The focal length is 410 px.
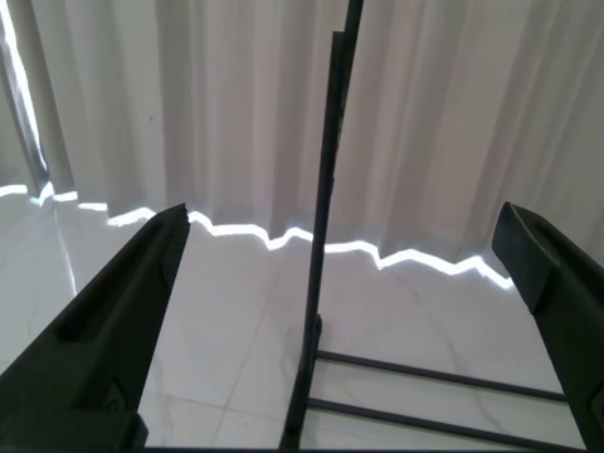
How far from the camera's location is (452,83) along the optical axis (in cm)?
102.2

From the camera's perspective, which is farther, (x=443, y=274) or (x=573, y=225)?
(x=443, y=274)

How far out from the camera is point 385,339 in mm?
1087

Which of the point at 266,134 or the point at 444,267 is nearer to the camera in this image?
the point at 266,134

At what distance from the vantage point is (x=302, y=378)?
0.917 m

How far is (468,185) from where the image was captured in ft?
3.666

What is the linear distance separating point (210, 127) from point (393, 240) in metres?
0.617

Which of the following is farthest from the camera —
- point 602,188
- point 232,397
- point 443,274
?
point 443,274

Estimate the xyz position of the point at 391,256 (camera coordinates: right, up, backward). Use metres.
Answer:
(0.283, -0.093, -1.277)

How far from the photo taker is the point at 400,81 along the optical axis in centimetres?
103.9

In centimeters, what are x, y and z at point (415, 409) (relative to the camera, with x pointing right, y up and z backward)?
(25.9, -41.6, -91.9)

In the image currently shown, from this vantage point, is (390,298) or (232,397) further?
(390,298)

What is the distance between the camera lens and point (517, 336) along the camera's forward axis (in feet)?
3.686

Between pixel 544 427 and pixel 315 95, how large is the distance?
976 millimetres

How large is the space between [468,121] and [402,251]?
0.415m

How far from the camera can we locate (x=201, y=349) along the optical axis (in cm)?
101.7

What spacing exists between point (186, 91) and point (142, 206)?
413mm

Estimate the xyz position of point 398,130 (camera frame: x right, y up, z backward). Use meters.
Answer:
(0.258, 0.257, -1.088)

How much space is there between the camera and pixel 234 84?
1.102m

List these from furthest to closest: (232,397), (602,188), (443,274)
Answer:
1. (443,274)
2. (602,188)
3. (232,397)

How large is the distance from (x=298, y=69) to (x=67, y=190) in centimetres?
88.8

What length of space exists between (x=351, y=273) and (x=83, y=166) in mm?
902

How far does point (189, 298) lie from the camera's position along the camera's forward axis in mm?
1155
